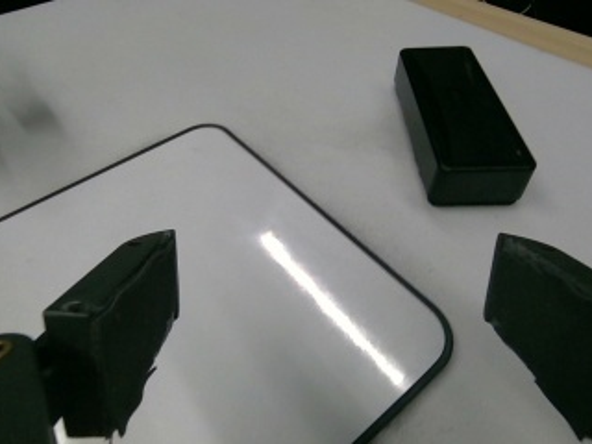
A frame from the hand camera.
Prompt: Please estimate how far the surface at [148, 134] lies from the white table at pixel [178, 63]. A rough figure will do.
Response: 9 cm

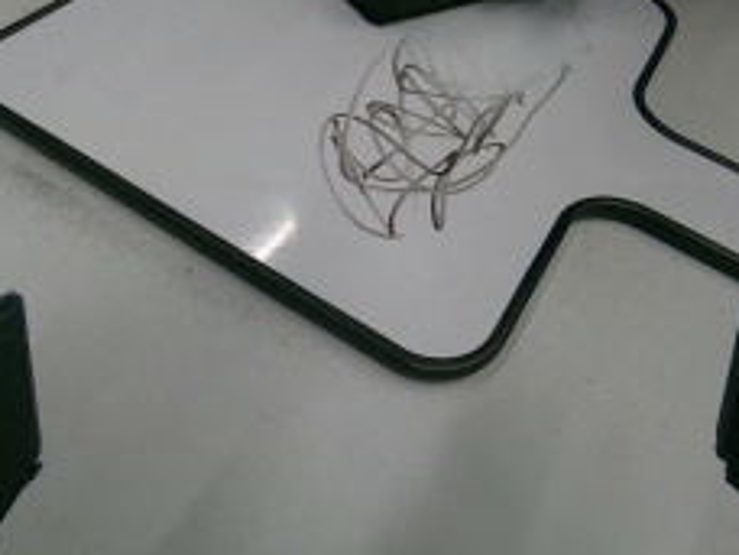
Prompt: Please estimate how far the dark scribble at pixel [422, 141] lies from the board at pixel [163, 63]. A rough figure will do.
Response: 8 cm

